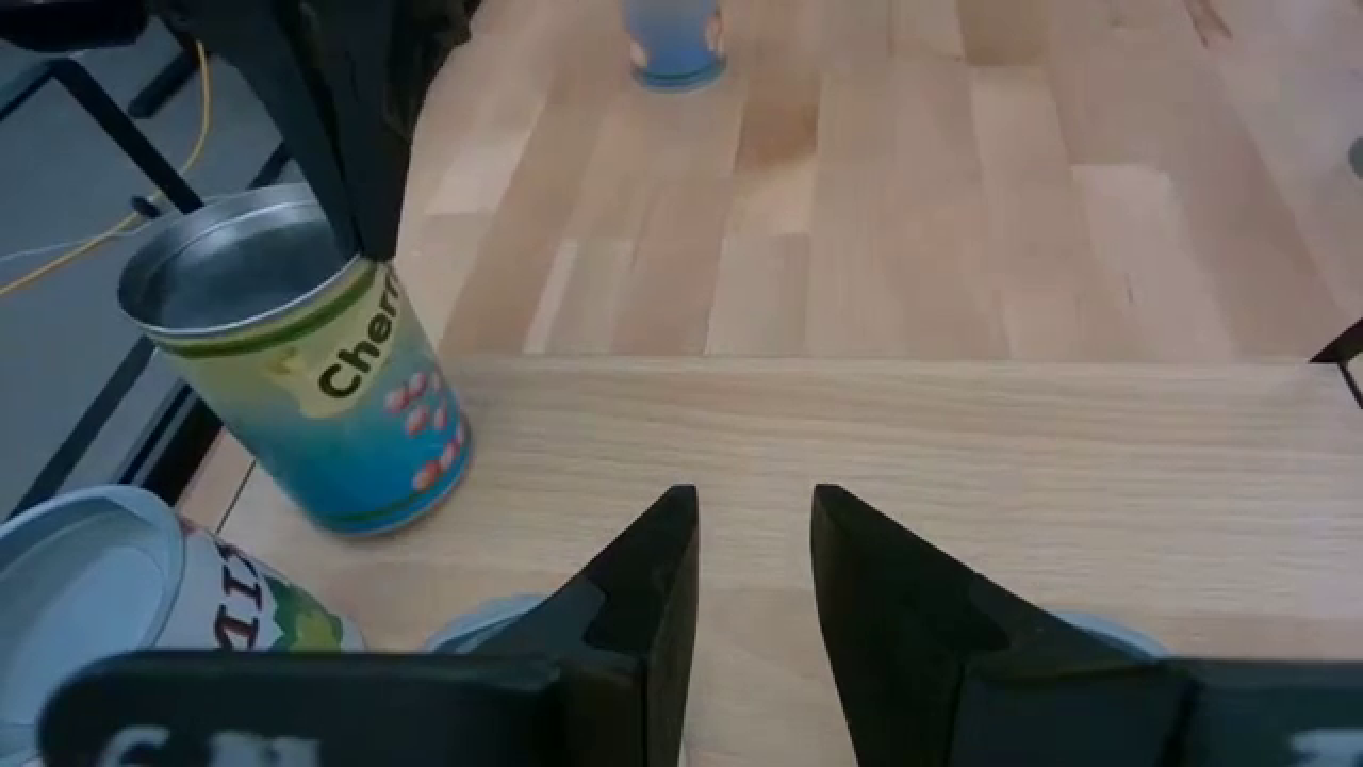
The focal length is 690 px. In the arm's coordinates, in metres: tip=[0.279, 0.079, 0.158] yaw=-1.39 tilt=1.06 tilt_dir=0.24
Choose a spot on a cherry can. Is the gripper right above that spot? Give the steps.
Cherry can: pixel (299, 363)
Where the gripper would land: (772, 718)
Gap right in the image ≈ -0.119 m
Gap up in the image ≈ 0.068 m
Image right, in the arm's axes = (cos(yaw), sin(yaw)) = (cos(-1.39), sin(-1.39)) = (0.180, -0.984)
Image up, in the arm's axes = (-sin(yaw), cos(yaw)) = (0.984, 0.180)
Move = gap right × image right + gap up × image up = -0.119 × (0.180, -0.984) + 0.068 × (0.984, 0.180) = (0.045, 0.129) m
Target = tip + move = (0.279, 0.079) + (0.045, 0.129) = (0.324, 0.208) m
Distance to move = √(0.045² + 0.129²) = 0.137 m
Lined up (within 0.02 m)? 0.137 ≥ 0.02, so no
